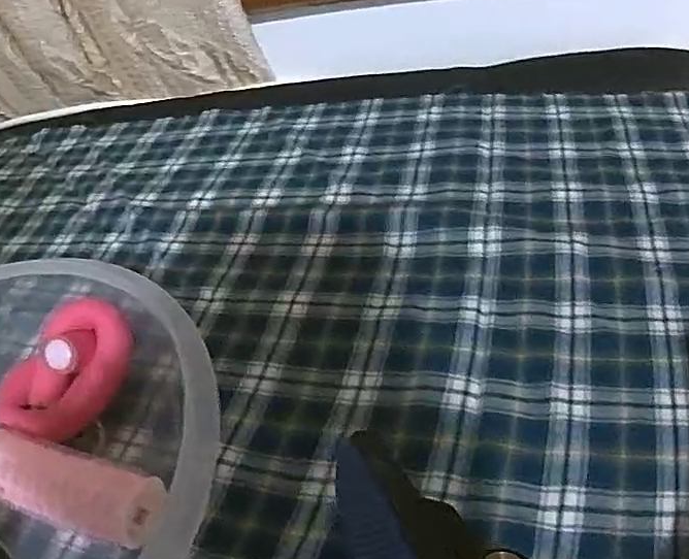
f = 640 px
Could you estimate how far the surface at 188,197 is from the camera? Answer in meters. 0.34 m
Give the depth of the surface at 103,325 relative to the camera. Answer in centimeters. 22 cm
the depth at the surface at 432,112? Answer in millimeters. 362 mm
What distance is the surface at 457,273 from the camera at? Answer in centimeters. 26 cm
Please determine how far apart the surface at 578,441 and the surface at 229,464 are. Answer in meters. 0.12 m
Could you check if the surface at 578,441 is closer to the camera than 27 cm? Yes
